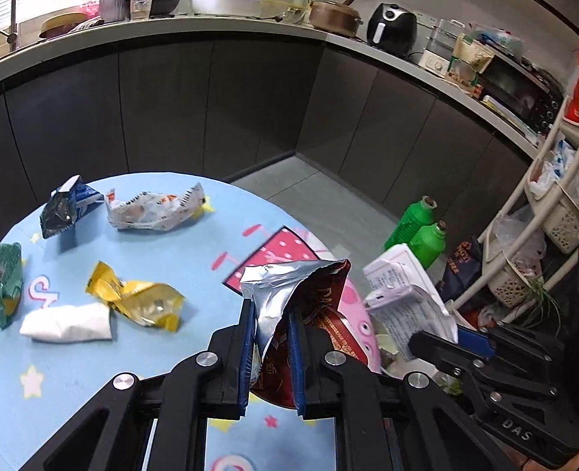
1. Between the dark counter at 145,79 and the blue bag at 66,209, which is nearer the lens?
The blue bag
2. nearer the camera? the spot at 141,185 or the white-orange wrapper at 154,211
The white-orange wrapper at 154,211
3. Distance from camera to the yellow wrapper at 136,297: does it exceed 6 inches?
Yes
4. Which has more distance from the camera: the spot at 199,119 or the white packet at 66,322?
The spot at 199,119
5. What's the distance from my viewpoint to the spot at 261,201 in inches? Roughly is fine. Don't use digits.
Sixteen inches
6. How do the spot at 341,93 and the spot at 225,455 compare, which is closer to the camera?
The spot at 225,455
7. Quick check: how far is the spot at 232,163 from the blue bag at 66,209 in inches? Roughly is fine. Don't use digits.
Forty-one inches
